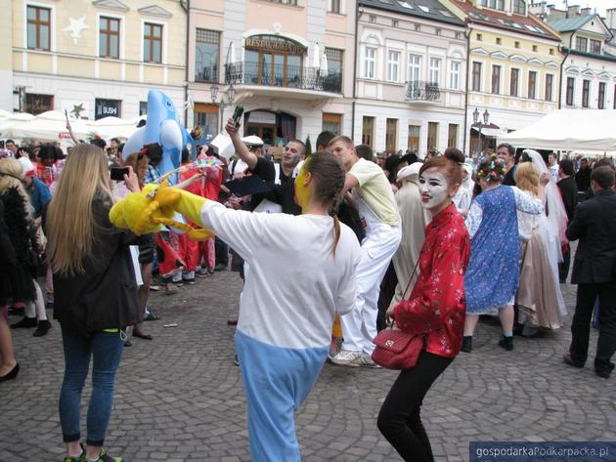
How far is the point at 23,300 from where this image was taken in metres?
5.62

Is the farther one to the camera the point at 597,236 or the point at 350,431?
the point at 597,236

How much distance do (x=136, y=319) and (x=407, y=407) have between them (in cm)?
160

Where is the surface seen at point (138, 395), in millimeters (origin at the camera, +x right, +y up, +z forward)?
(-1346, -1303, 5066)

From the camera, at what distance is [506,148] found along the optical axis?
855cm

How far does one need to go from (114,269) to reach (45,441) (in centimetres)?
142

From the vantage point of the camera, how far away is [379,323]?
6.91 meters

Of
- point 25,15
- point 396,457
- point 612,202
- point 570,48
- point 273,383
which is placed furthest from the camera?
point 570,48

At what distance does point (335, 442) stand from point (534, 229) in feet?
13.8

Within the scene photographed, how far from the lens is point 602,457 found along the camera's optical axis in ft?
13.6

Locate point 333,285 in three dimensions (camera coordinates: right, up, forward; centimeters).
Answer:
(12, -25, 294)

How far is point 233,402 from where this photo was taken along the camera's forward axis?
4.95m

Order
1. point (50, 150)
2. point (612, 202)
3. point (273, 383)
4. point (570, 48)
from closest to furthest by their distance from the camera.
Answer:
point (273, 383)
point (612, 202)
point (50, 150)
point (570, 48)

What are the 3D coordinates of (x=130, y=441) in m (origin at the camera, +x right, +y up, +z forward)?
(-1.17, -1.39, 4.21)

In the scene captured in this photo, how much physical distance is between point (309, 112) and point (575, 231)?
27473 millimetres

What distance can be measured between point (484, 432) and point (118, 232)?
2874 millimetres

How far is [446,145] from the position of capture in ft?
124

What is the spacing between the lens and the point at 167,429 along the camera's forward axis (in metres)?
4.41

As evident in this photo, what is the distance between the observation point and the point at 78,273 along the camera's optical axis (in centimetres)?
357

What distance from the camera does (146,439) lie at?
14.0 feet

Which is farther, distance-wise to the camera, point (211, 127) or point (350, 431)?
point (211, 127)

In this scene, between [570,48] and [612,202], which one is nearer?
[612,202]

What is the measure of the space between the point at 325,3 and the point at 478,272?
2787 centimetres
